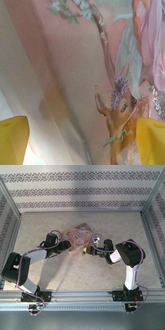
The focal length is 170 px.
From the wrist cam's point of view, where is the pink box near (74, 67) relative to the gripper's aim, horizontally and vertically? Give it in mm. Roughly is fine. Answer in JSON. Positive means right and down. Answer: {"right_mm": -3, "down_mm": -45}
